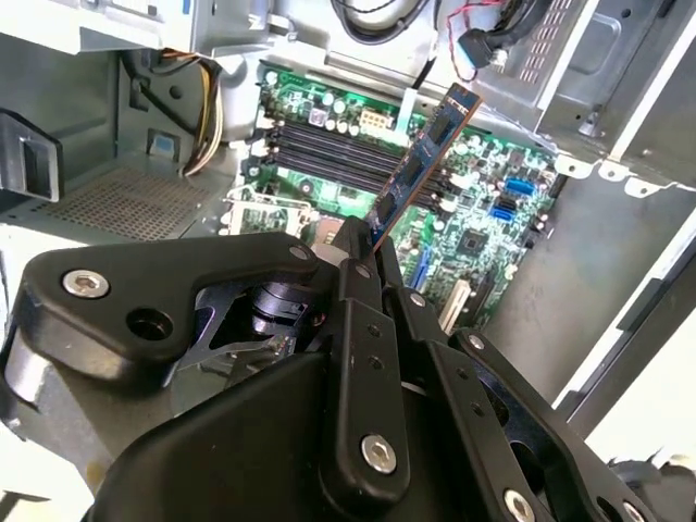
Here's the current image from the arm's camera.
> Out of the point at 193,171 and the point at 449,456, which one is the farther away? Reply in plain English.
Looks like the point at 193,171.
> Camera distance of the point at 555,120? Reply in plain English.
32.8 cm or so.
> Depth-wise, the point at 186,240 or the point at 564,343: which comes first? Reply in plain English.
The point at 186,240 is nearer the lens.
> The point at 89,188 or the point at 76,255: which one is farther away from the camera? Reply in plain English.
The point at 89,188 sits farther back.
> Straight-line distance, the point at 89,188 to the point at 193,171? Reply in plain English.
Estimated: 7.8 cm.
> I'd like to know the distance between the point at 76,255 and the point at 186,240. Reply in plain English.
2.3 cm or so.
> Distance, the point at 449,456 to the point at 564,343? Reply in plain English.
It comes to 25.5 cm.
